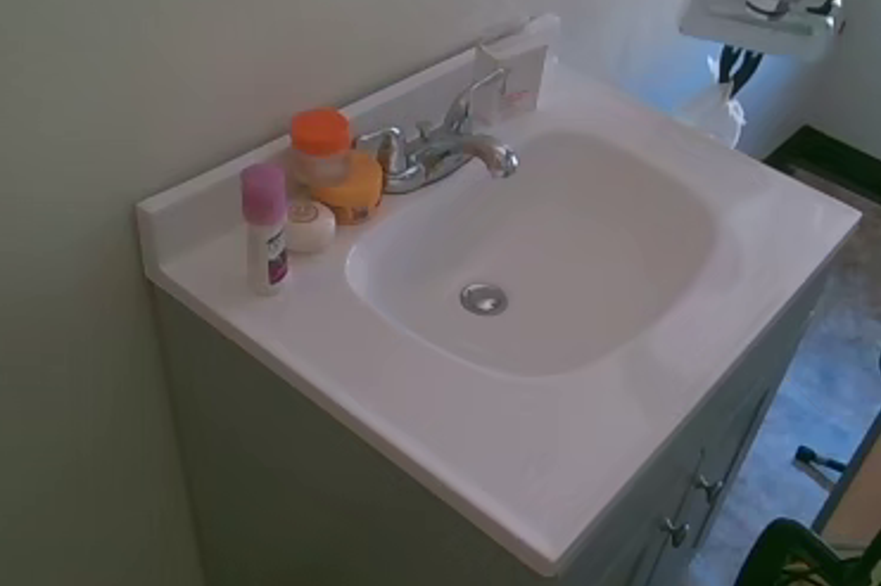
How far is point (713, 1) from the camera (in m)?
1.181
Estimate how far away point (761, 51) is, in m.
1.235
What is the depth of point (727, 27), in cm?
120.7
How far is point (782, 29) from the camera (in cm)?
120.0
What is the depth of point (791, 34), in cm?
120.3
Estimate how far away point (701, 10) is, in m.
1.194
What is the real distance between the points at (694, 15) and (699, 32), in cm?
2.6
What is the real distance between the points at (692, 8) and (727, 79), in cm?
12.7
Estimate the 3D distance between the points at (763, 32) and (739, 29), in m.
0.030
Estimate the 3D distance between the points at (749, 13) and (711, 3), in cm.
5.0
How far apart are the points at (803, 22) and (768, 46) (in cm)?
5.2
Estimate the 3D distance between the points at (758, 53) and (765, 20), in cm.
5.4
